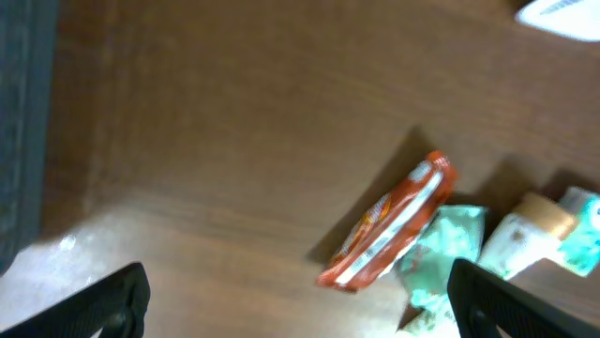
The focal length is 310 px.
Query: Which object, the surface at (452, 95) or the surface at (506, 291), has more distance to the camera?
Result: surface at (452, 95)
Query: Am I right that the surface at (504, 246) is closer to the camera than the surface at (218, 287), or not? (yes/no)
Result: yes
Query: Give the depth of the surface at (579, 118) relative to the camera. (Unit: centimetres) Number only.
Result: 30.7
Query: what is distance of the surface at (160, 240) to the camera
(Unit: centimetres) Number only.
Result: 32.5
